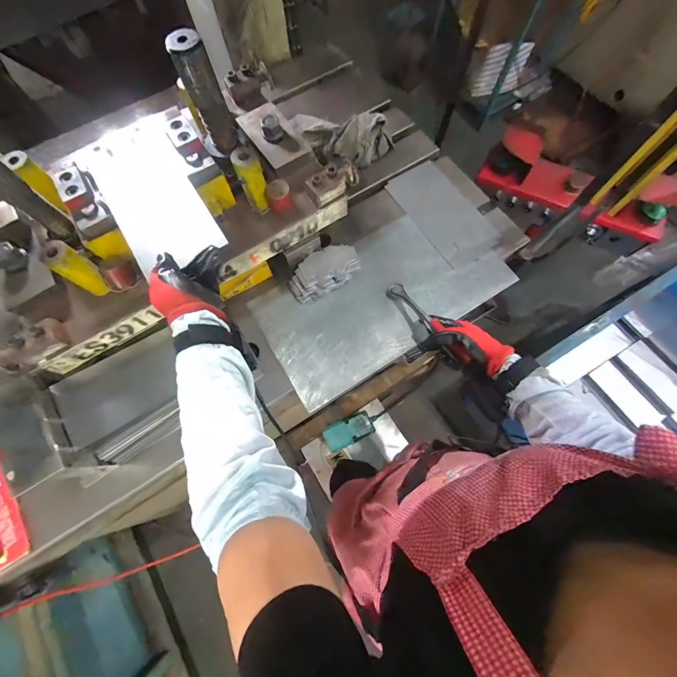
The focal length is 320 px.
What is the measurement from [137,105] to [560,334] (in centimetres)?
202.6

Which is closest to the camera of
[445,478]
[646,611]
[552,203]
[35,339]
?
[646,611]

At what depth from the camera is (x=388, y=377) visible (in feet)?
4.357

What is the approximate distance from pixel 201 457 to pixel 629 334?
163.6cm

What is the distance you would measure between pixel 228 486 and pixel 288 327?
38.4cm

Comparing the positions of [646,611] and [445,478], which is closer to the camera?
[646,611]

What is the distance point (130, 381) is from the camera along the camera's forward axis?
1.822ft

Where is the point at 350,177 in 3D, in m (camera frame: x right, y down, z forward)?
(0.022, -0.284, 0.562)

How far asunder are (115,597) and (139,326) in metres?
1.205

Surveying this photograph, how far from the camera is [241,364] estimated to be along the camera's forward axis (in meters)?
0.377

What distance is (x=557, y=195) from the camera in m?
1.015

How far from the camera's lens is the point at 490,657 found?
15.7cm

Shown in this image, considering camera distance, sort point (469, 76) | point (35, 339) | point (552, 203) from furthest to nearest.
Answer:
point (469, 76)
point (552, 203)
point (35, 339)

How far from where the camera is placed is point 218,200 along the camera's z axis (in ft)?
1.784

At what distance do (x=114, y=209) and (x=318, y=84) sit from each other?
677 mm

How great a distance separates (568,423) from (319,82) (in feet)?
3.196

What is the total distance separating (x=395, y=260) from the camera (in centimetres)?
67.2

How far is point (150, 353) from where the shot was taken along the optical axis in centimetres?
58.2

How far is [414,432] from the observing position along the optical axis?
1.618 metres

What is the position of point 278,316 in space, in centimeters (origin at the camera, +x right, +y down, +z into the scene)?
(-12.2, -4.5, 64.8)

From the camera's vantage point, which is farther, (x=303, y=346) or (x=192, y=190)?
(x=303, y=346)

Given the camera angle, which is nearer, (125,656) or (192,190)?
(192,190)

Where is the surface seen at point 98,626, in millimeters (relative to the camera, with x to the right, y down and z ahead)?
(-793, 951, 1053)
